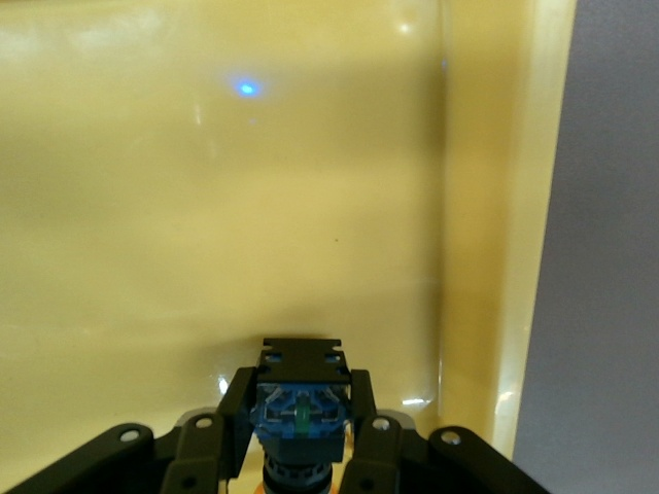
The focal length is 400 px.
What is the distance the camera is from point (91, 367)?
6.34 inches

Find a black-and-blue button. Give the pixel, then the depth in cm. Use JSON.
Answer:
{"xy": [300, 362], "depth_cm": 14.5}

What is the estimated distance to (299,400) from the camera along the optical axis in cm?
13.4

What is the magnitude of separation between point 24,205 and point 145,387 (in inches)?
3.39

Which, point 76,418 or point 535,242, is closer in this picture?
point 535,242

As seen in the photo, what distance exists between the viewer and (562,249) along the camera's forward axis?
172mm

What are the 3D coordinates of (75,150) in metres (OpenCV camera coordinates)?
(-0.083, -0.032, 0.127)

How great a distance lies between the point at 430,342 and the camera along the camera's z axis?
0.599 feet

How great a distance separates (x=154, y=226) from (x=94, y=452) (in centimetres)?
7.2

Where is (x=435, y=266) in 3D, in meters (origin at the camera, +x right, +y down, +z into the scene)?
(0.043, 0.007, 0.165)

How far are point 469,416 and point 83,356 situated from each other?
0.549 feet

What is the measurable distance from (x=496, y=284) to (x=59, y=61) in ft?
0.518

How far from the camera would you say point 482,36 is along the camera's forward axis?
0.389 feet

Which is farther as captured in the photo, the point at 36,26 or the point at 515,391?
the point at 515,391

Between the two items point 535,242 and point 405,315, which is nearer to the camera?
point 535,242

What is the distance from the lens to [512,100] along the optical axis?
117mm

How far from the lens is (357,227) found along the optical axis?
15.4 centimetres

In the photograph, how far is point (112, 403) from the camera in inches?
6.70
